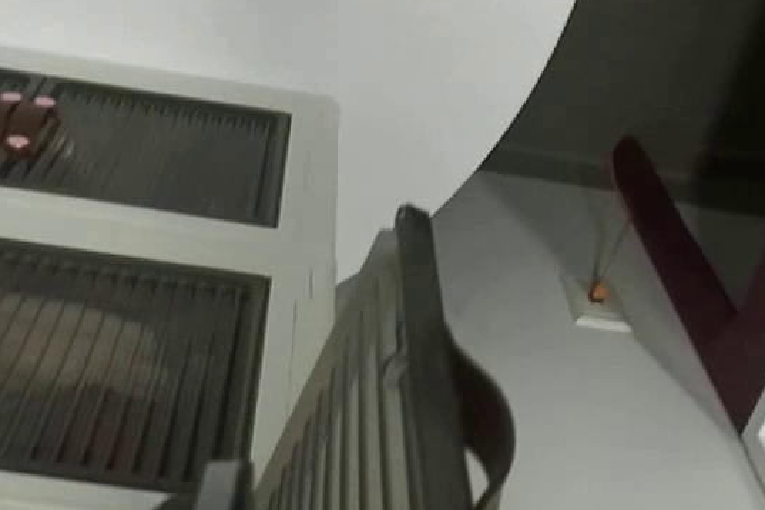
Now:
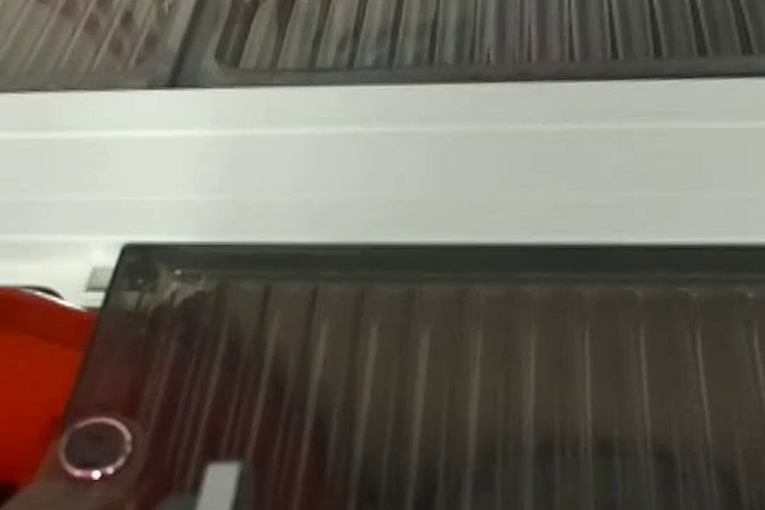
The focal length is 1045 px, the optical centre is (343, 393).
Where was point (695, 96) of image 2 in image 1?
[120, 495]
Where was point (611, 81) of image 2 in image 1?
[76, 479]
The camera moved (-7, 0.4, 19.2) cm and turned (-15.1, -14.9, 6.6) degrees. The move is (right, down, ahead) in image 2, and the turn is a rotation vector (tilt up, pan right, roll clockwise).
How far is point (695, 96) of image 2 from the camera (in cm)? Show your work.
Same point in image 1: (120, 495)
Lens distortion: small
Without the rotation = (120, 495) rotated by (15.1, 14.9, -6.6) degrees = (392, 227)
Shift in x = 392 - 695 = -303 px
Pixels from centre = 392 - 343 = 49 px
Depth = (focal length * move right - pixels from centre * move ahead) / shift = (1045 * (-7) - 49 * 19.2) / (-303) = (-7315 - 940.8) / (-303) = -8255.8 / (-303) = 27.2 cm
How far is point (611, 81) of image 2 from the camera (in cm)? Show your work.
Same point in image 1: (76, 479)
Lens distortion: small
Without the rotation = (76, 479) rotated by (15.1, 14.9, -6.6) degrees = (348, 216)
Shift in x = 348 - 611 = -263 px
Pixels from centre = 348 - 343 = 5 px
Depth = (focal length * move right - pixels from centre * move ahead) / shift = (1045 * (-7) - 5 * 19.2) / (-263) = (-7315 - 96) / (-263) = -7411 / (-263) = 28.2 cm
